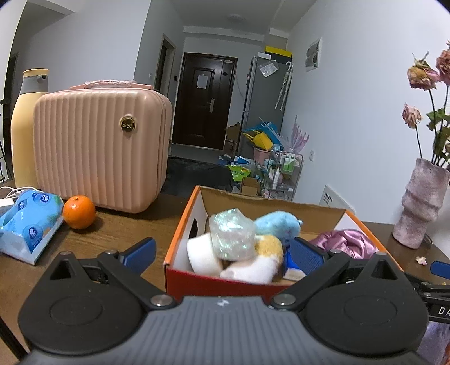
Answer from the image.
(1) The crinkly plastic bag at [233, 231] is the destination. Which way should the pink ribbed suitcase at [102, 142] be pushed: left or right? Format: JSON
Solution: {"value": "right"}
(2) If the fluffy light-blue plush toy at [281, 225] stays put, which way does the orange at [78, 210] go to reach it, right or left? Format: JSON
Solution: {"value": "right"}
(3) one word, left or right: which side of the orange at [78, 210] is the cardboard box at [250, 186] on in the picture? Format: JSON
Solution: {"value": "right"}
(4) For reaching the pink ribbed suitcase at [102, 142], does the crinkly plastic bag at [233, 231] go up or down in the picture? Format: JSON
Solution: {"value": "up"}
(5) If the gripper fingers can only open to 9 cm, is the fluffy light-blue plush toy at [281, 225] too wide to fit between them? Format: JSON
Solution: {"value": false}
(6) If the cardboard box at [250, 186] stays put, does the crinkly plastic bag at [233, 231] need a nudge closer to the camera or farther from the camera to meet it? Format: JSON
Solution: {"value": "farther"}
